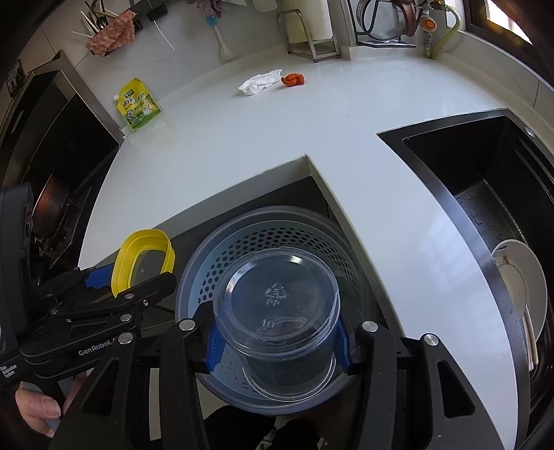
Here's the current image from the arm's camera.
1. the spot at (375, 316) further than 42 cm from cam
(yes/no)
no
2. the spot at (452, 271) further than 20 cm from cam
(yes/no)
no
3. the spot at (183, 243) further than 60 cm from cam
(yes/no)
no
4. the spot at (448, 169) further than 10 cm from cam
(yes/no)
yes
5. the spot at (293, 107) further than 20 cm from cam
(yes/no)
yes
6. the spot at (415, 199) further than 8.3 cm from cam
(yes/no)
yes
